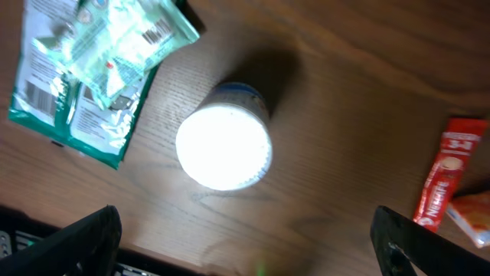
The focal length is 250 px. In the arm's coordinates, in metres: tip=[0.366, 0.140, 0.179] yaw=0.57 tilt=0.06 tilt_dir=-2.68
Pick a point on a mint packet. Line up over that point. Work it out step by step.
Mint packet: pixel (123, 34)
Where the gripper would land: (252, 124)
Offset right in the image: about -0.116 m
Offset up in the image: about 0.064 m
Image right, in the arm's axes = (cos(yaw), sin(yaw)) = (cos(0.57), sin(0.57)) = (0.842, 0.540)
Image up, in the arm's axes = (-sin(yaw), cos(yaw)) = (-0.540, 0.842)
Move = offset right * image right + offset up * image up = -0.116 * (0.842, 0.540) + 0.064 * (-0.540, 0.842) = (-0.132, -0.009) m
New position = tip + move = (0.366, 0.140) + (-0.132, -0.009) = (0.234, 0.131) m
Distance to move = sqrt((-0.132)^2 + (-0.009)^2) = 0.132 m
Lined up already (within 0.02 m)? 0.132 >= 0.02, so no
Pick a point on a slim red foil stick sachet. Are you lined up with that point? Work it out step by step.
Slim red foil stick sachet: pixel (465, 130)
Where the gripper would land: (252, 124)
Offset right in the image: about 0.220 m
Offset up in the image: about -0.028 m
Image right, in the arm's axes = (cos(yaw), sin(yaw)) = (cos(0.57), sin(0.57)) = (0.842, 0.540)
Image up, in the arm's axes = (-sin(yaw), cos(yaw)) = (-0.540, 0.842)
Move = offset right * image right + offset up * image up = 0.220 * (0.842, 0.540) + (-0.028) * (-0.540, 0.842) = (0.200, 0.095) m
New position = tip + move = (0.366, 0.140) + (0.200, 0.095) = (0.566, 0.235) m
Distance to move = sqrt(0.200^2 + 0.095^2) = 0.221 m
Lined up (within 0.02 m)? 0.221 >= 0.02, so no
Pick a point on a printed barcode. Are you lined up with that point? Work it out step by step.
Printed barcode: pixel (41, 100)
Where the gripper would land: (252, 124)
Offset right in the image: about -0.238 m
Offset up in the image: about -0.005 m (measured in the arm's xy plane; from this camera angle, the point appears above the landing spot)
Image right, in the arm's axes = (cos(yaw), sin(yaw)) = (cos(0.57), sin(0.57)) = (0.842, 0.540)
Image up, in the arm's axes = (-sin(yaw), cos(yaw)) = (-0.540, 0.842)
Move = offset right * image right + offset up * image up = -0.238 * (0.842, 0.540) + (-0.005) * (-0.540, 0.842) = (-0.198, -0.133) m
New position = tip + move = (0.366, 0.140) + (-0.198, -0.133) = (0.168, 0.007) m
Distance to move = sqrt((-0.198)^2 + (-0.133)^2) = 0.239 m
Lined up (within 0.02 m)? 0.239 >= 0.02, so no
